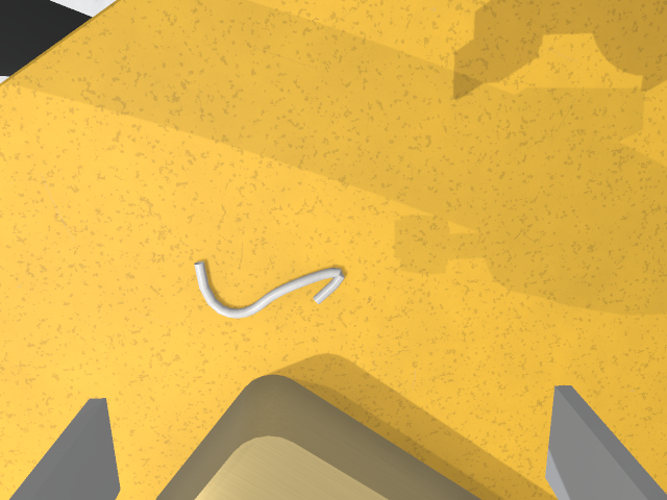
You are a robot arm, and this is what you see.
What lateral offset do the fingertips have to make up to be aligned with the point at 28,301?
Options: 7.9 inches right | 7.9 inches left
7.9 inches left
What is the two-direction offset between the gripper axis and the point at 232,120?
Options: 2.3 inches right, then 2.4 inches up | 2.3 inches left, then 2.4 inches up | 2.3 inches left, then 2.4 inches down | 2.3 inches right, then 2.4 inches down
2.3 inches left, then 2.4 inches up
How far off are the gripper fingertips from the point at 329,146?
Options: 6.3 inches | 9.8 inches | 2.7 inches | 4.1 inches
9.8 inches
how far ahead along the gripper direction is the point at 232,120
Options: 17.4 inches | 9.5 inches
9.5 inches
